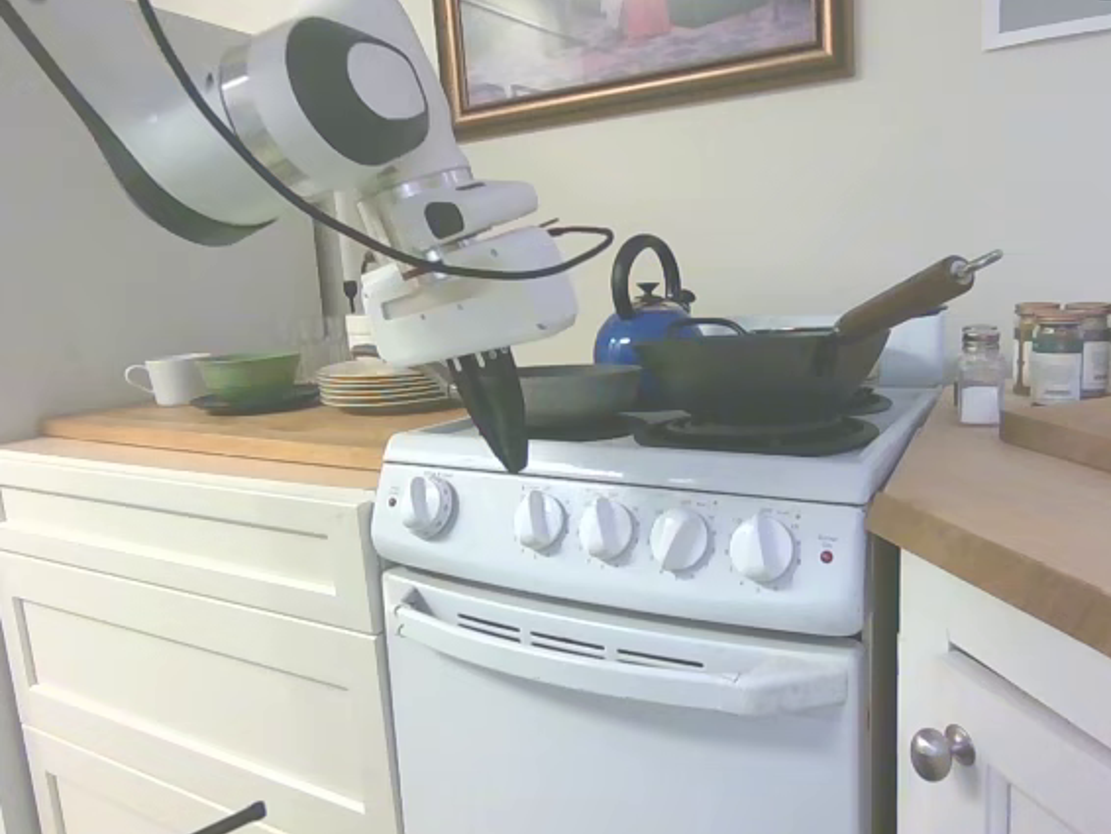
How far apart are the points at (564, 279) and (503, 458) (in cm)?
15.5
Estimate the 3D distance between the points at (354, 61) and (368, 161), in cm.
5.4
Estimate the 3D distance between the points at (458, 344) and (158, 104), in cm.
23.1
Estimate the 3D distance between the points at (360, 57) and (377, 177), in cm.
8.8
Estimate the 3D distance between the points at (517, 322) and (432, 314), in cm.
8.6
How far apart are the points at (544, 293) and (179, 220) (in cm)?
22.5
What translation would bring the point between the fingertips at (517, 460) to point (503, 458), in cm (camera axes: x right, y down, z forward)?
-0.9, -0.2, -0.8
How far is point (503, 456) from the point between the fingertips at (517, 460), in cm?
1.3
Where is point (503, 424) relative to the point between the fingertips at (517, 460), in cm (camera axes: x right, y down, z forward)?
-0.7, -2.9, -2.4
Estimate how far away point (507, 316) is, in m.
0.53
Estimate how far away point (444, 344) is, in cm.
57.6
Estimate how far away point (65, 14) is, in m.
0.42
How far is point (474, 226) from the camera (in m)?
0.49
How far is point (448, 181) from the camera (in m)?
0.53
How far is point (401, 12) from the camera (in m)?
0.53
